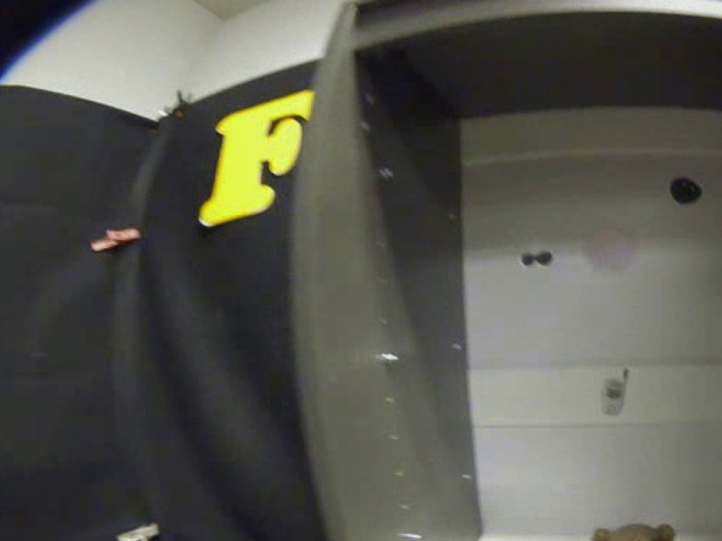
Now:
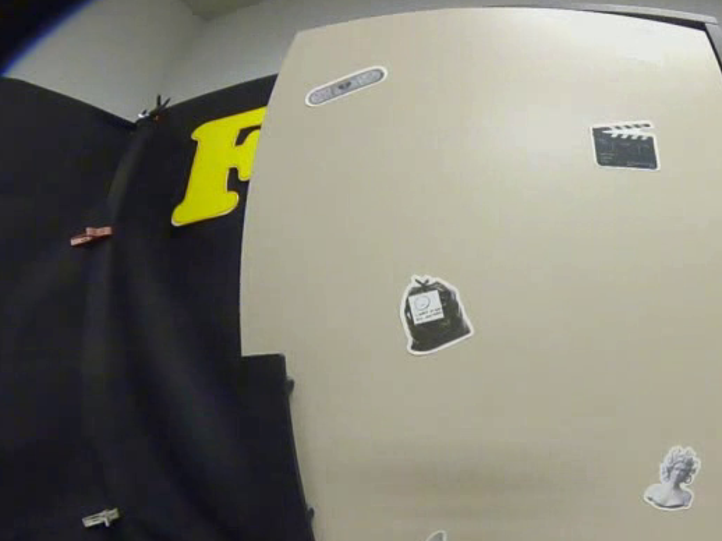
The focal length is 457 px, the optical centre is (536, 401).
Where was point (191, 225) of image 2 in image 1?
[223, 224]
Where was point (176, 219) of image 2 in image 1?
[206, 219]
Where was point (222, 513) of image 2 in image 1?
[269, 533]
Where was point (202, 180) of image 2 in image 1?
[232, 176]
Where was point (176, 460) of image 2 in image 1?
[217, 477]
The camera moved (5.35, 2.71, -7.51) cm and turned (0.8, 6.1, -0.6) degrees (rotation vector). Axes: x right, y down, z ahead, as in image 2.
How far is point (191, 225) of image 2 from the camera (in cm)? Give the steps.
Match in image 1: (223, 224)
Lens distortion: too large to triangulate
Depth by eye ≈ 64.7 cm
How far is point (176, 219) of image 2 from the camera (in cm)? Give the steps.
Match in image 1: (206, 219)
Lens distortion: too large to triangulate
Depth by eye ≈ 64.1 cm
